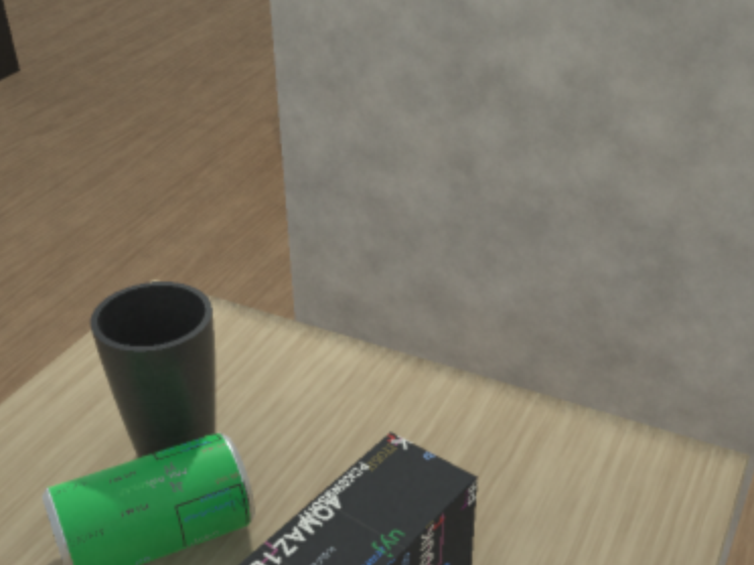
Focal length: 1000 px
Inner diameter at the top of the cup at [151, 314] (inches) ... 3
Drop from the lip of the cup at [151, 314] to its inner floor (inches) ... 5
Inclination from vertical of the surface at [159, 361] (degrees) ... 2
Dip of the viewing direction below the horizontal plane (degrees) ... 34
